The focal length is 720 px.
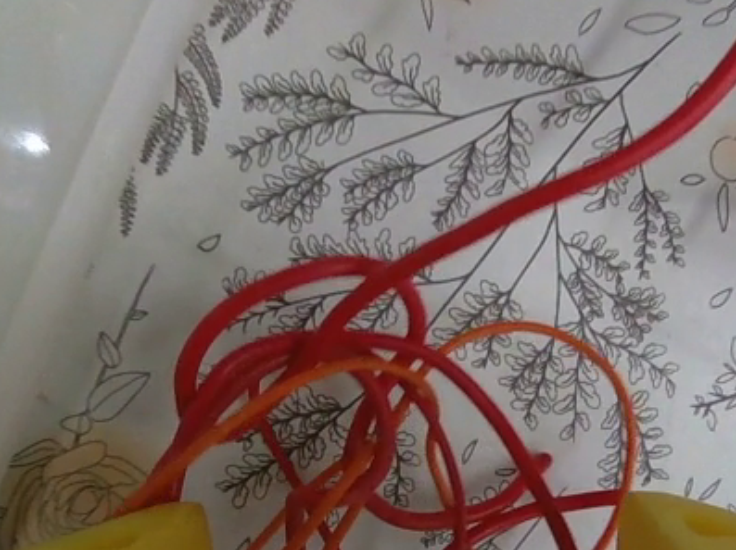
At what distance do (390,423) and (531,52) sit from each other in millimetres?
75

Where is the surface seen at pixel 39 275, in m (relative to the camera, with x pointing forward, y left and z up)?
(0.126, 0.056, 0.000)

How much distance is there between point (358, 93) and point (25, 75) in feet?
0.19

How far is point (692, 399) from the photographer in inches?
5.40

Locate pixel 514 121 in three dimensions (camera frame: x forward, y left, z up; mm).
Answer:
(136, -28, 29)

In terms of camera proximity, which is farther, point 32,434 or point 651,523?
point 32,434

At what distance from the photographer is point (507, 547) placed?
0.435 ft

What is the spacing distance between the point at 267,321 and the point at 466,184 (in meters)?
0.04

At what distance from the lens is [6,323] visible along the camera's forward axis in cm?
12.5

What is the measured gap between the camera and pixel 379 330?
13.2 cm

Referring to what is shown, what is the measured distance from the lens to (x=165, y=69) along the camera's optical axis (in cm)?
12.9

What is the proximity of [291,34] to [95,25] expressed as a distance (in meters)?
0.03

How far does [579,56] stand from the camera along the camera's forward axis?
0.451 feet

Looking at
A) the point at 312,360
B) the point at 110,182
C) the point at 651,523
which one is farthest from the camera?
the point at 110,182

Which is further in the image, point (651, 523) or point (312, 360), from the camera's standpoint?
point (312, 360)

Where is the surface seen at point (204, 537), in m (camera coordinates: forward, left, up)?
(0.092, 0.020, -0.033)

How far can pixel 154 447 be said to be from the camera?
127mm

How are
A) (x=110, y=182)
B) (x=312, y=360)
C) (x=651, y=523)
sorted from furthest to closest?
(x=110, y=182) > (x=312, y=360) > (x=651, y=523)

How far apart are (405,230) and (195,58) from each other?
4.9 centimetres

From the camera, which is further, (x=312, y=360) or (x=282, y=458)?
(x=282, y=458)

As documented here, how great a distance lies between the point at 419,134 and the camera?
0.13m

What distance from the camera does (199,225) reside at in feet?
0.42
